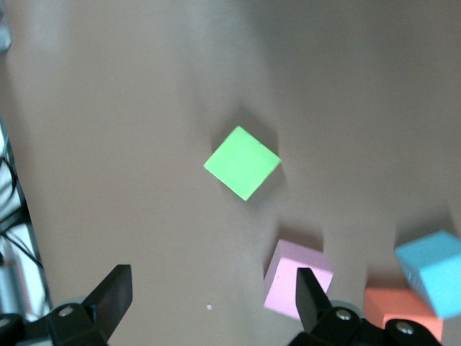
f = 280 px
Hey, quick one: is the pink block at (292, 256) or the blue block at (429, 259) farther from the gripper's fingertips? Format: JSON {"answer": "blue block"}
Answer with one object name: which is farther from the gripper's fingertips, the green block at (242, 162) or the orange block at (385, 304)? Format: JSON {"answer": "orange block"}
